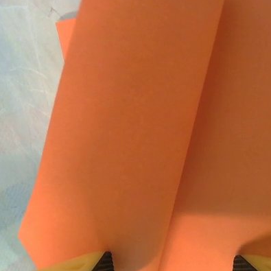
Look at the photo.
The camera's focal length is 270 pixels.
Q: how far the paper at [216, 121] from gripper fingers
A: About 52 mm straight-line.
